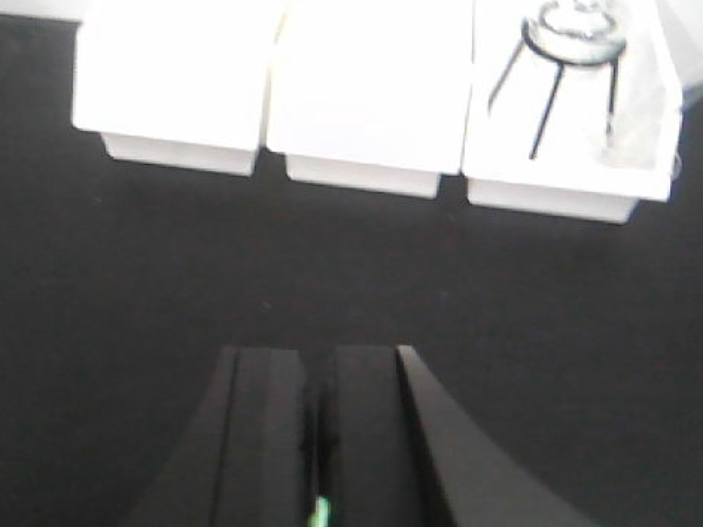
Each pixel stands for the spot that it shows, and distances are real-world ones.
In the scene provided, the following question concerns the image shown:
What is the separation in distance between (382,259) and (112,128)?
24.7 centimetres

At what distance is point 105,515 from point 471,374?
0.256 meters

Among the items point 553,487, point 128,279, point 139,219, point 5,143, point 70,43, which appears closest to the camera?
point 553,487

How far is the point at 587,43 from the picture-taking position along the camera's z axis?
0.556 metres

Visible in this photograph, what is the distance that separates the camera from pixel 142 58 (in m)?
0.595

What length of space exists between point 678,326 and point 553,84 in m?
0.205

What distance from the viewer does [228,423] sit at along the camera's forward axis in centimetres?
9.7

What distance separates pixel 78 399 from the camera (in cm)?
49.6

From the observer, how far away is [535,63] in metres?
0.580

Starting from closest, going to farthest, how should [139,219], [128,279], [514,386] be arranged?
[514,386] < [128,279] < [139,219]

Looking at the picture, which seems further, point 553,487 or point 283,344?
point 283,344

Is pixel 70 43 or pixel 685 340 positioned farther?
pixel 70 43

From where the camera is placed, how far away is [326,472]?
95 mm

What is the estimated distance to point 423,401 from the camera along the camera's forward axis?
0.334ft

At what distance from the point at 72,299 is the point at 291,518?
1.662ft

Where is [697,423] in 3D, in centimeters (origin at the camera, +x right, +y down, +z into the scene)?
(23.0, 10.6, 51.5)

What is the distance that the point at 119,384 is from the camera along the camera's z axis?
505 mm

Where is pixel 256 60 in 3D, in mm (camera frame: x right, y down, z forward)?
(-76, -164, 576)

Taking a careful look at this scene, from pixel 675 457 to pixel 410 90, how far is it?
12.58 inches

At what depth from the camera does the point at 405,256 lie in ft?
1.951

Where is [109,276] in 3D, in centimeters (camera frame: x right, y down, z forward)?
(-18.7, 1.0, 56.3)

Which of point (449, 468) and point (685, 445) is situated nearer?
point (449, 468)

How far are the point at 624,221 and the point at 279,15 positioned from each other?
1.112ft
